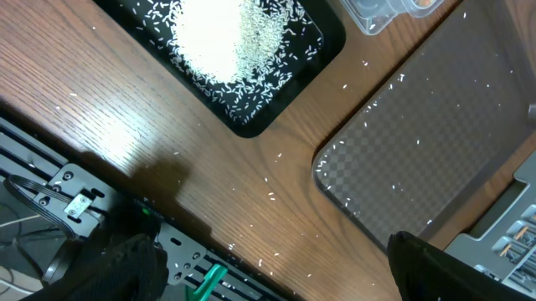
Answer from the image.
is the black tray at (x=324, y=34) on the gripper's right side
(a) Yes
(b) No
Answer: (a)
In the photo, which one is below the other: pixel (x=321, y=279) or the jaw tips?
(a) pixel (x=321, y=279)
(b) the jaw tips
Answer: (a)
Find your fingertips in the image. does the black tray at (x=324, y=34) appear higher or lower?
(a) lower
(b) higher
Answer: (b)
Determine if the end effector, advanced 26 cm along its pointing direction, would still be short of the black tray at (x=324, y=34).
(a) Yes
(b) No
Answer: (a)
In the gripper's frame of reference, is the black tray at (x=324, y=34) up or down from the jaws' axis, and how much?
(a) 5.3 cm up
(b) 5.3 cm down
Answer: (a)
